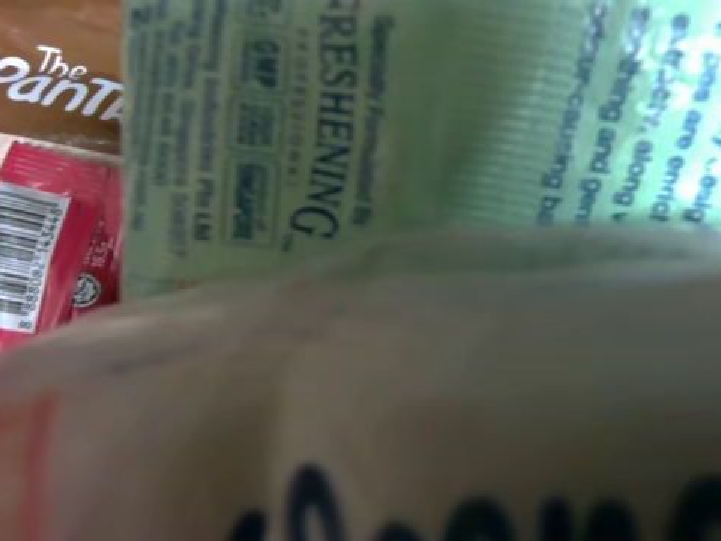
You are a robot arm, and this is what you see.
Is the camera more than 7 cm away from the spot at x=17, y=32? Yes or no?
yes
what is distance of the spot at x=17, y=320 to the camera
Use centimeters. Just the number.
11.9
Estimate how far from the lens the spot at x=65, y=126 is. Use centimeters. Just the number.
12.4
